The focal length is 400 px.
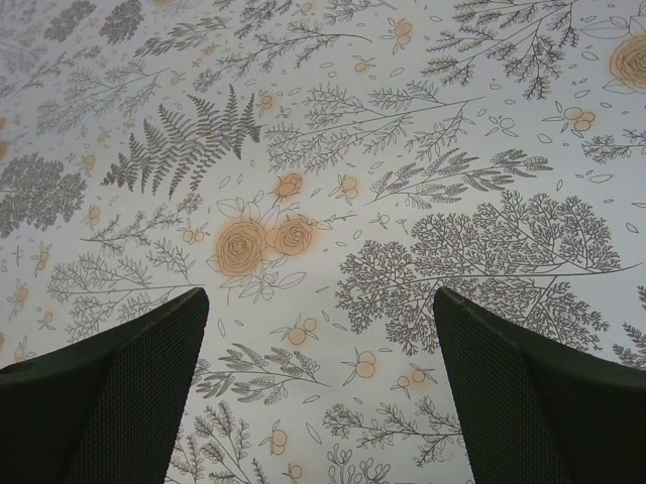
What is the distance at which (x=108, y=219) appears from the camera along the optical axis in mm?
333

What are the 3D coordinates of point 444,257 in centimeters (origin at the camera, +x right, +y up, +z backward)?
(7.2, -0.7, -23.4)

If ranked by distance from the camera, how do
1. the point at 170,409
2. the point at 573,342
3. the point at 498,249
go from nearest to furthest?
the point at 170,409
the point at 573,342
the point at 498,249

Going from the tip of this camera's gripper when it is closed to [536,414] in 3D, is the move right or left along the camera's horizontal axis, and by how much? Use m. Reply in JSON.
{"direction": "right", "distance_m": 0.044}

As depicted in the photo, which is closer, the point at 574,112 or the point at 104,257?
the point at 574,112

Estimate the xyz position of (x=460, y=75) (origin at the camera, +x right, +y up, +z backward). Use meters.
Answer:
(0.094, 0.117, -0.268)

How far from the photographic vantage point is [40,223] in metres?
0.359

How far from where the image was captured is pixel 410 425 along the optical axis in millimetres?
213

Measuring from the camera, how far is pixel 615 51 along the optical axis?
0.239m

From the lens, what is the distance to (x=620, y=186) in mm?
215

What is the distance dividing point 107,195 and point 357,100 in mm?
228

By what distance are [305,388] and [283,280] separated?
70 mm

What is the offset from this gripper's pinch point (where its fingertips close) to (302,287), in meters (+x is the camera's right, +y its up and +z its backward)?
(-0.012, -0.008, -0.108)

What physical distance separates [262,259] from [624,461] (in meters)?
0.232

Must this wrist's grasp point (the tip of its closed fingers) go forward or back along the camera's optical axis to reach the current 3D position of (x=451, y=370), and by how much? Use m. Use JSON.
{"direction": "back", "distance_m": 0.020}

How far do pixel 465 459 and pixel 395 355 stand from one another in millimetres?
62

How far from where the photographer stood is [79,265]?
12.89 inches

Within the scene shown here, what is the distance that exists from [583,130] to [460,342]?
0.185 metres

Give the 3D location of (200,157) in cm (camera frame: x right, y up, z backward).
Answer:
(-10.0, 7.2, -32.1)

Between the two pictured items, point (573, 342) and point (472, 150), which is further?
point (472, 150)

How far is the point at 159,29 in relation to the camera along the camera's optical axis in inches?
15.40

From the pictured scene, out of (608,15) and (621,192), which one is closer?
(621,192)

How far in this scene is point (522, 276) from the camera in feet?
0.712

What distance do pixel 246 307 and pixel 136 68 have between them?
27.9cm

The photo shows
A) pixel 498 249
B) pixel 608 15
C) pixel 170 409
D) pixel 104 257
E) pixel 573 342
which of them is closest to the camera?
pixel 170 409

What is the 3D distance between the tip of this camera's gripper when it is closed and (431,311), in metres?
0.102

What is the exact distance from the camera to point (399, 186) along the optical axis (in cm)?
25.7
